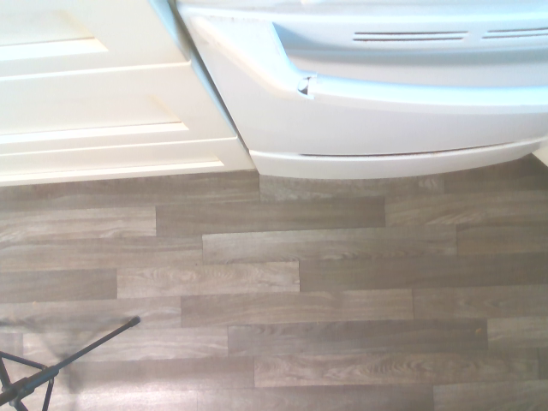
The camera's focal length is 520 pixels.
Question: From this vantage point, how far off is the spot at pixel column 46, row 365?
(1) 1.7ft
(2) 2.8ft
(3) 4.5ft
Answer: (3)

